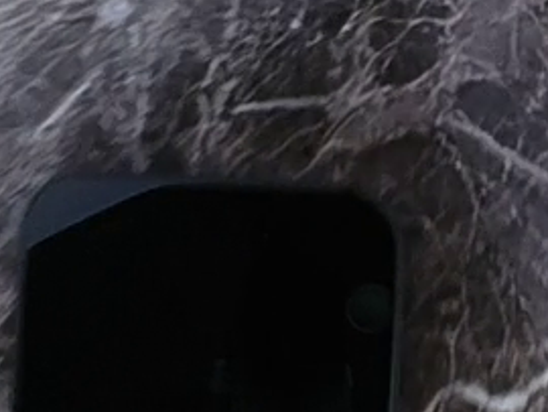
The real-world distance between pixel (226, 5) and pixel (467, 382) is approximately 3.4 inches.
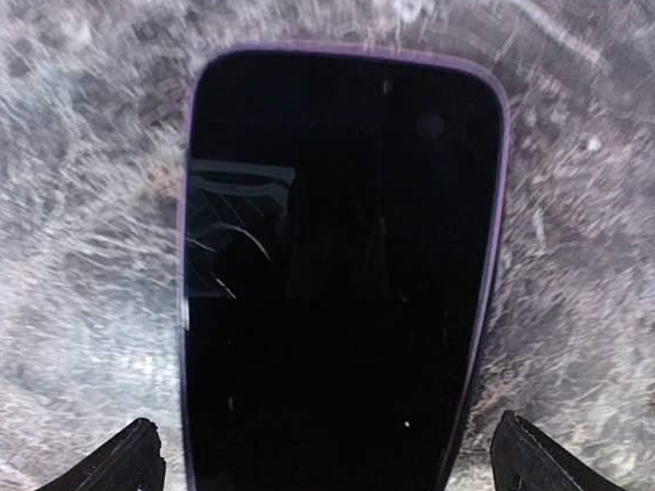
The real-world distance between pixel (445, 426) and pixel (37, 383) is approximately 5.4 inches.
